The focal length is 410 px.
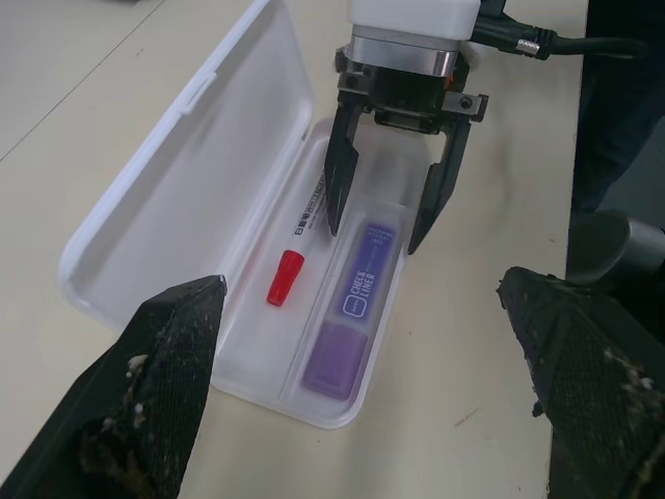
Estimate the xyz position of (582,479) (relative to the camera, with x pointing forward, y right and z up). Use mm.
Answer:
(70, 43, -39)

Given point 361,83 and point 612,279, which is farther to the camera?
point 612,279

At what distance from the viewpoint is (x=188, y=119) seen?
18.1 cm

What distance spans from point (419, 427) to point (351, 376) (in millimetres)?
43

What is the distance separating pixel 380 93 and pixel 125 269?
0.472 feet

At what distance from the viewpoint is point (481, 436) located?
0.210 meters

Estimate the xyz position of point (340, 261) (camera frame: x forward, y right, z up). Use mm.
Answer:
(253, 4, -6)

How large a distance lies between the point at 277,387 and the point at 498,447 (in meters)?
0.117

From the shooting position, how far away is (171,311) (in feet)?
0.244

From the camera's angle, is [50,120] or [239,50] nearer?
[239,50]

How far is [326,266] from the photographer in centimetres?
25.2

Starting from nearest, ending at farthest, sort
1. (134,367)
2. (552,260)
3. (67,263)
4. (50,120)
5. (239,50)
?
(134,367), (67,263), (239,50), (552,260), (50,120)

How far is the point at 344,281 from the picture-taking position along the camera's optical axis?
0.234 metres

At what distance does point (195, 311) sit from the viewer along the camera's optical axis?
0.273 feet

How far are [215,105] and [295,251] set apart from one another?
0.315ft

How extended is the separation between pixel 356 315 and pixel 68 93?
0.311m

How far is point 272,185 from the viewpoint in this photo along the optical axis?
0.881ft

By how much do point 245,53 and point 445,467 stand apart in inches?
9.19

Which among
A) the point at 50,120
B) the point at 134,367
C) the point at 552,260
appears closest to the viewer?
the point at 134,367

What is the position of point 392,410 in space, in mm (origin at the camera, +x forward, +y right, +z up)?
(216, 31, -84)

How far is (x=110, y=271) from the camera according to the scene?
0.162 metres

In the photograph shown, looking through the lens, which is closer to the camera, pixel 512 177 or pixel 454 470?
pixel 454 470

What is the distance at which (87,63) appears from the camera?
359 mm
